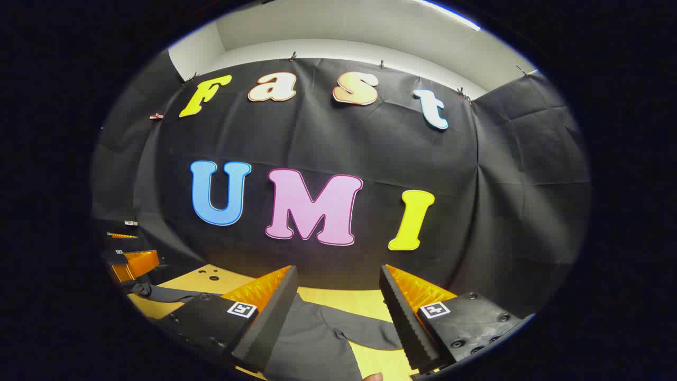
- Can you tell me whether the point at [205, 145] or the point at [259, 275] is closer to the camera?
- The point at [205, 145]
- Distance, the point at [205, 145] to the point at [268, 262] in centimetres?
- 65.1 cm
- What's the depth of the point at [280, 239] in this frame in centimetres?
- 63.3 cm
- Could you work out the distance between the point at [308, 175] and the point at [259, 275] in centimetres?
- 58.8 cm
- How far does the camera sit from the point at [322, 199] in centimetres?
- 62.2 cm
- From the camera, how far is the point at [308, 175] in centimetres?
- 61.7 cm
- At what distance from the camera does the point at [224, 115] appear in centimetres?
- 56.0 cm
